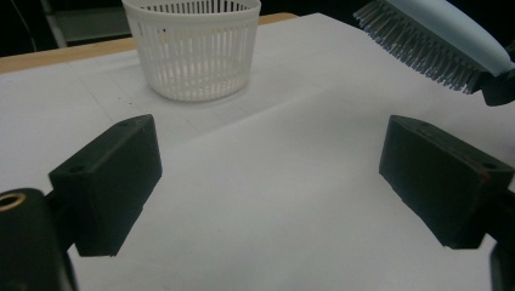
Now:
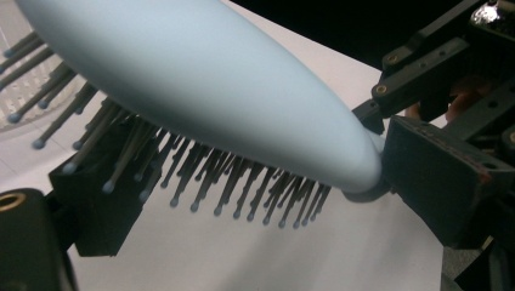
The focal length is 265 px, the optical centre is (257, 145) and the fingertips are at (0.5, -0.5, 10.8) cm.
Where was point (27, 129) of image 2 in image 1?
[224, 101]
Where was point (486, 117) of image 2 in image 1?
out of view
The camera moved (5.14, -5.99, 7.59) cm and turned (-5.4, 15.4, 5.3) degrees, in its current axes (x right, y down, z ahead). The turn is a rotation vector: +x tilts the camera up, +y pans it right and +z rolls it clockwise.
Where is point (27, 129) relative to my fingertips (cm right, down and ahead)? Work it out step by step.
Same point in image 1: (224, 101)
Lens distortion: small
With the camera's turn undone = (224, 101) rotated by (5.4, -15.4, -5.3) degrees = (140, 77)
Disparity in x = 140 - 27 = 113 px
Pixels from centre = 140 - 257 = -117 px
Depth = (focal length * move right - pixels from centre * move ahead) / disparity = (265 * 5.14 - (-117) * 7.59) / 113 = (1362.1 - (-888.03)) / 113 = 2250.13 / 113 = 19.9 cm
Right of the camera ~ -17.5 cm
Down from the camera ~ -1.3 cm
From the fingertips = (right, down, depth) - fingertips = (-17.5, -1.3, 19.9) - (0.5, -0.5, 10.8) = (-18.0, -0.8, 9.1) cm
Between the fingers? no
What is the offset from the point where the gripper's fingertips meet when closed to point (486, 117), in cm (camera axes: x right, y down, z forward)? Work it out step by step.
Same point in image 1: out of view, so can't triangulate
Depth ~ 10.5 cm
Right of the camera ~ 9.2 cm
Down from the camera ~ -1.2 cm
From the fingertips = (right, down, depth) - fingertips = (9.2, -1.2, 10.5) - (0.5, -0.5, 10.8) = (8.7, -0.7, -0.3) cm
Between the fingers? no
